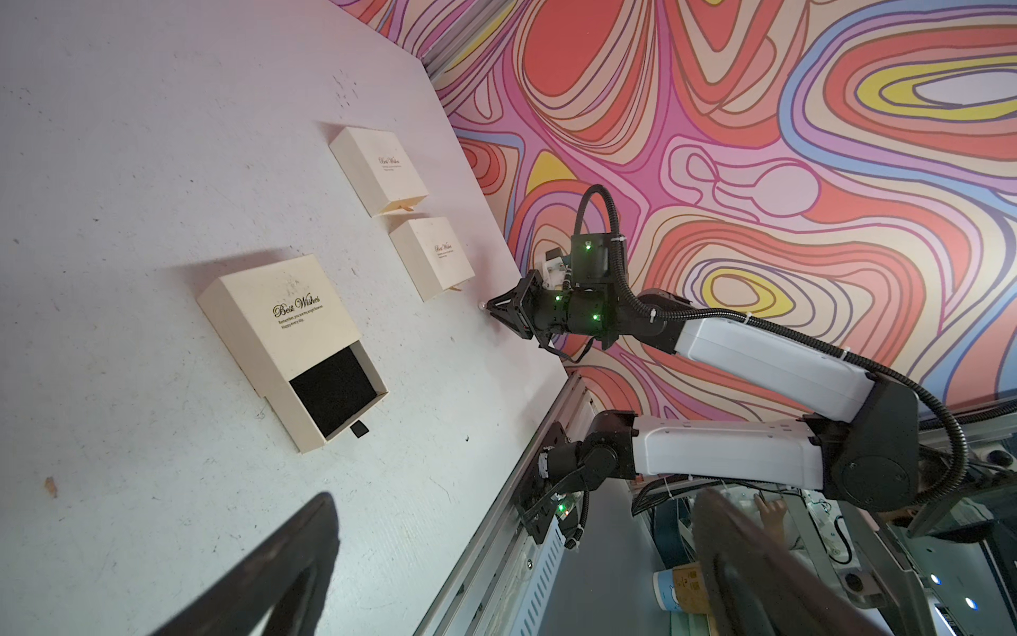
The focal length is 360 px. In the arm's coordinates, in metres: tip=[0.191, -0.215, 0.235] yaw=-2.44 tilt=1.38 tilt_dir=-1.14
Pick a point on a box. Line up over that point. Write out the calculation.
Box: pixel (284, 325)
Spot straight below the gripper: (167, 599)
Gap right in the image ≈ -0.024 m, ignoring height (the point only appears right of the landing spot because of the viewpoint)
Gap up in the image ≈ 0.145 m
Image right, in the arm's axes = (cos(yaw), sin(yaw)) = (cos(-2.44), sin(-2.44)) = (-0.764, -0.645)
Image up, in the arm's axes = (-sin(yaw), cos(yaw)) = (0.645, -0.764)
Move = gap right × image right + gap up × image up = -0.024 × (-0.764, -0.645) + 0.145 × (0.645, -0.764) = (0.112, -0.095) m
Target = tip + move = (0.191, -0.215) + (0.112, -0.095) = (0.303, -0.310) m
Length of the move = √(0.112² + (-0.095)²) = 0.147 m
Lined up to begin with (within 0.02 m)? 0.147 ≥ 0.02, so no
